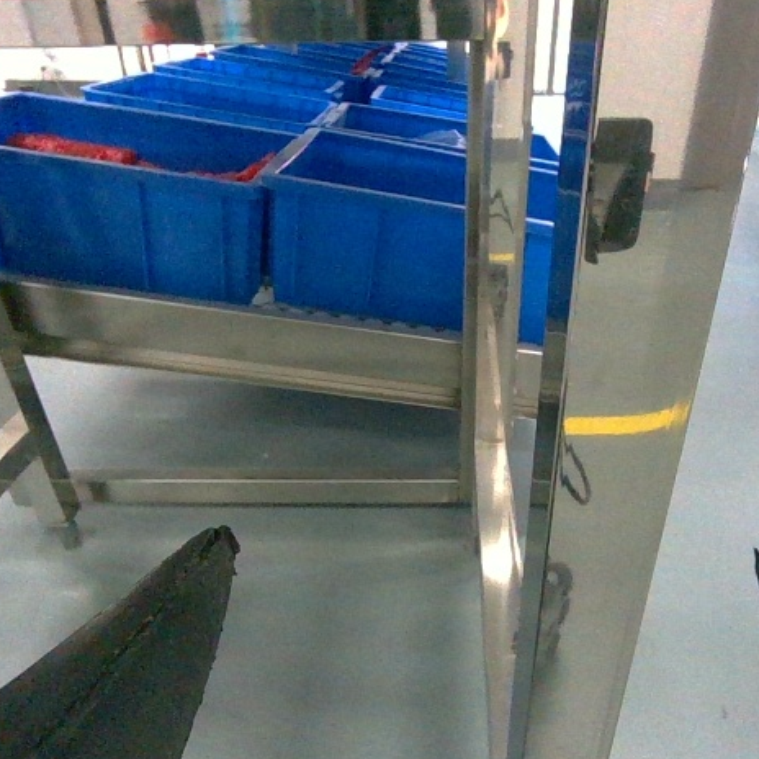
Input: From the wrist camera, does the steel rack post near (604, 401) show up left or right of the gripper?
[1] right
[2] left
Output: 1
Input: How much farther forward along the gripper's axis is the steel rack post near (604, 401) than the fingertips?
[1] 0.090 m
[2] 0.041 m
[3] 0.196 m
Output: 1
